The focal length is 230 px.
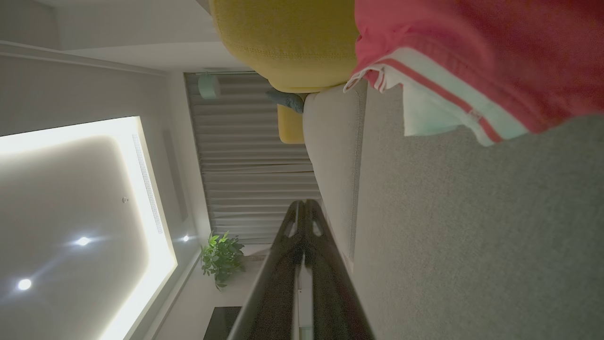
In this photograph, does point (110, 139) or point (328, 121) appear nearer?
point (328, 121)

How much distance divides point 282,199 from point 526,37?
3.984 m

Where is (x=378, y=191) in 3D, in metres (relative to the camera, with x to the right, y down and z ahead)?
(0.103, 0.003, 0.316)

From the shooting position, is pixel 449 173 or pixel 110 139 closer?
pixel 449 173

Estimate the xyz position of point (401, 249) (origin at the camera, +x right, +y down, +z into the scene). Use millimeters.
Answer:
(107, 65, 252)

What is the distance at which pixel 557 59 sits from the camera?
78mm

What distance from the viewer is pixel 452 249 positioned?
6.91 inches

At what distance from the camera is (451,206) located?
0.174 m

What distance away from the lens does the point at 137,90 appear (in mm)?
2625

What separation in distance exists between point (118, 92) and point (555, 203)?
3.198 meters

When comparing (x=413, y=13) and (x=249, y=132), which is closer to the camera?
(x=413, y=13)

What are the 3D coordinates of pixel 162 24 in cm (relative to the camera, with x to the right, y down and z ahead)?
(-95.7, -112.6, 154.1)

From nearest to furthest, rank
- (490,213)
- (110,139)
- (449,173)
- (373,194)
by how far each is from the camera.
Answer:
(490,213)
(449,173)
(373,194)
(110,139)

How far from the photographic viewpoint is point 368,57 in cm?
18.2

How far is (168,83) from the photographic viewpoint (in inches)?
125.64

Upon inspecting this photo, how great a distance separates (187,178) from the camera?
347.4 cm

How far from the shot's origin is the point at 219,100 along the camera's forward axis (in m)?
3.381

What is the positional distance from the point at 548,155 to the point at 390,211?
0.176 meters

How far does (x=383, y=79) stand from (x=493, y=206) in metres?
0.124

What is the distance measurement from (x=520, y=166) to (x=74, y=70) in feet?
9.419

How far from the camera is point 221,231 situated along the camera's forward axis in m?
4.002

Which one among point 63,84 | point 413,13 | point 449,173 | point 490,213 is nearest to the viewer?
point 413,13
